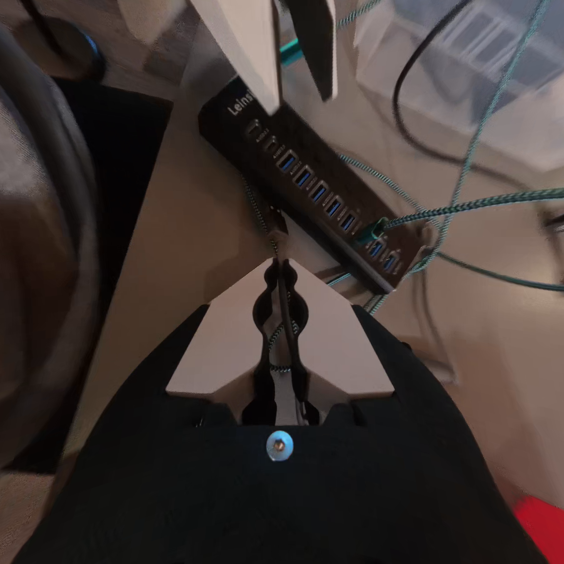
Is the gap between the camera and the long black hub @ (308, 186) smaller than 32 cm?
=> yes
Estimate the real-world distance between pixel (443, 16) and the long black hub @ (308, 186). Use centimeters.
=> Somewhere around 14.4 cm.
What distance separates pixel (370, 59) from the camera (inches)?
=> Somewhere near 7.5 in.
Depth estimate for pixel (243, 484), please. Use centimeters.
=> Estimated at 4.5 cm.
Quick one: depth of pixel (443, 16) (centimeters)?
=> It's about 15.5 cm away.
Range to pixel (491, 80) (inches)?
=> Somewhere near 7.5 in.
